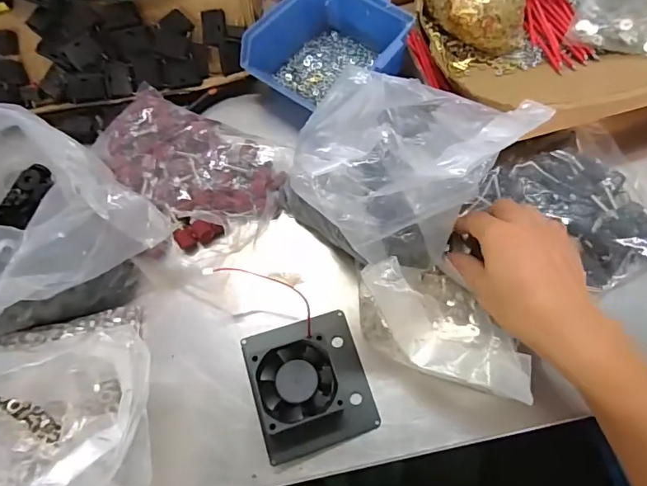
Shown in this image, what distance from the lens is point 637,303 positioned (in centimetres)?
37.5

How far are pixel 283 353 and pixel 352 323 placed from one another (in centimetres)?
6.7

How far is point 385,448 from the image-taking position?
0.348 meters

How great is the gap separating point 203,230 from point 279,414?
0.175 metres

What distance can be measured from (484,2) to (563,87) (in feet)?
0.379

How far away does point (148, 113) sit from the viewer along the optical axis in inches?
17.56

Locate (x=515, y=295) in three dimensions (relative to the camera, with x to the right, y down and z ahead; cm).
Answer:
(13.4, 3.7, 31.0)

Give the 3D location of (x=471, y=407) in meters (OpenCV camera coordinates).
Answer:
(0.121, 0.134, 0.365)

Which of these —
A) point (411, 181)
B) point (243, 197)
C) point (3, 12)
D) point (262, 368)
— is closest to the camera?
point (411, 181)

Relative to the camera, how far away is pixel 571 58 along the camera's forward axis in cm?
46.0

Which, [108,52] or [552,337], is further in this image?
[108,52]

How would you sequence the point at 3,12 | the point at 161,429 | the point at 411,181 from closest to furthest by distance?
the point at 411,181 → the point at 161,429 → the point at 3,12

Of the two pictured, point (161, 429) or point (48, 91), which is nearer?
point (161, 429)

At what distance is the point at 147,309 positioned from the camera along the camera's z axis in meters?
0.415

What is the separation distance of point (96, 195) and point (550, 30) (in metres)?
0.464

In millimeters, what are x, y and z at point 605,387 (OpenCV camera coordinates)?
(181, 93, 282)

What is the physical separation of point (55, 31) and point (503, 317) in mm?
485

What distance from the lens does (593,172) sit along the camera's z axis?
1.308 ft

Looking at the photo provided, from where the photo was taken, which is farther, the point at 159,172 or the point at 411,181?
the point at 159,172

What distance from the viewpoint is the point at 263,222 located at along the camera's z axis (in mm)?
419

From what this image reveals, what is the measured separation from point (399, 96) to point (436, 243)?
0.123 meters

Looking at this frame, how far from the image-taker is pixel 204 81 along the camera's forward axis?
1.610 ft

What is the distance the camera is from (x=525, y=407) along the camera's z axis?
0.358 metres
